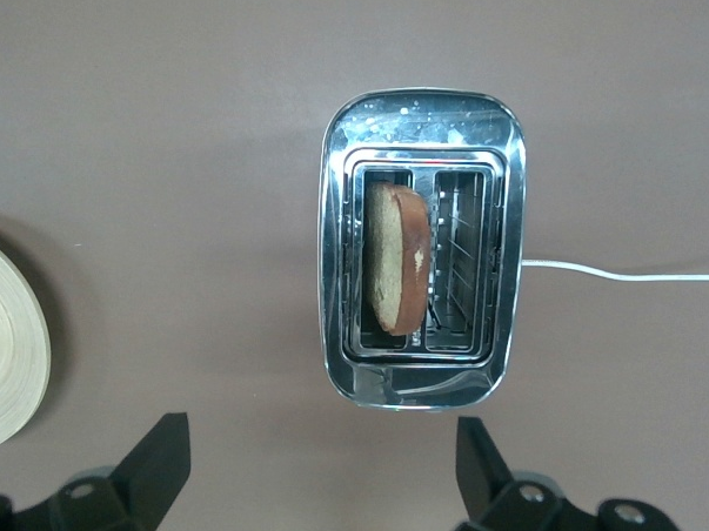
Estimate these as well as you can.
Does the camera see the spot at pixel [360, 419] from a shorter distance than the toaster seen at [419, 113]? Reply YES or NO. NO.
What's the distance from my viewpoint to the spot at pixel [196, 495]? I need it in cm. Approx. 59.8 cm.
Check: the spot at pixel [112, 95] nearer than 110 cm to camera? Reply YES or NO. YES.
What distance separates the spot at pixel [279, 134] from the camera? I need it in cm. Approx. 50.8 cm.
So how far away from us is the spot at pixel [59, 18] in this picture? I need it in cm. Approx. 49.2 cm.
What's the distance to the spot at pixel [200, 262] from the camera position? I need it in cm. Approx. 53.9 cm.
